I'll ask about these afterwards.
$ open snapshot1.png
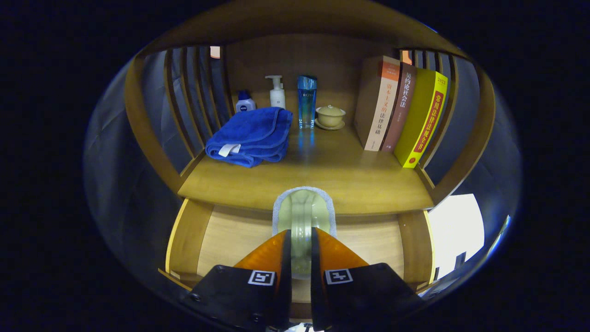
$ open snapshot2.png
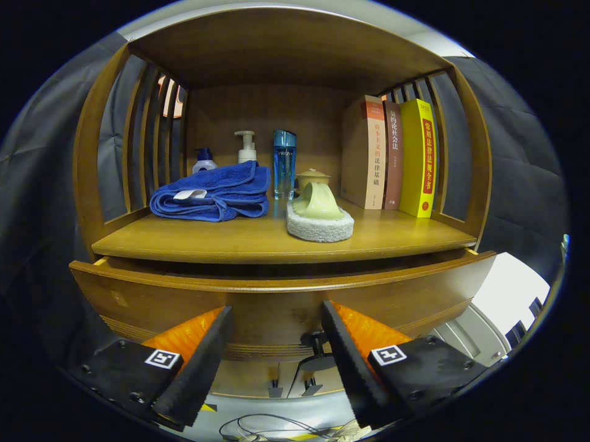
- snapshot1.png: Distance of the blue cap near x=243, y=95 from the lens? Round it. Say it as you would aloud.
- Fifteen inches
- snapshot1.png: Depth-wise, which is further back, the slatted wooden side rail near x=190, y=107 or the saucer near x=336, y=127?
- The saucer
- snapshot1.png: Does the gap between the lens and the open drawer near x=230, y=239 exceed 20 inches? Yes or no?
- No
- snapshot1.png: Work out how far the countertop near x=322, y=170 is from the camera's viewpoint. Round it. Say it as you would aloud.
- Twelve inches
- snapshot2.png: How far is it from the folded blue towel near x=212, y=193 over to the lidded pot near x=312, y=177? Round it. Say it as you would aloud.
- Nine inches
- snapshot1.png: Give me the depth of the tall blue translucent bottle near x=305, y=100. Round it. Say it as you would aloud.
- Fifteen inches
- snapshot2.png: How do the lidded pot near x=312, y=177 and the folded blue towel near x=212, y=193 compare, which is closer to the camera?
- The folded blue towel
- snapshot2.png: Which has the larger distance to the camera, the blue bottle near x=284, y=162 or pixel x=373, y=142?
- The blue bottle near x=284, y=162
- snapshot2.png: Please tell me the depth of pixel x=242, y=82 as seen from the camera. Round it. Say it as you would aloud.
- Sixteen inches
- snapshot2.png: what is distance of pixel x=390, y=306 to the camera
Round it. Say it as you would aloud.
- Six inches
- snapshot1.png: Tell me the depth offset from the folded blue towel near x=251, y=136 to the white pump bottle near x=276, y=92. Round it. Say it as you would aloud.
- Three inches
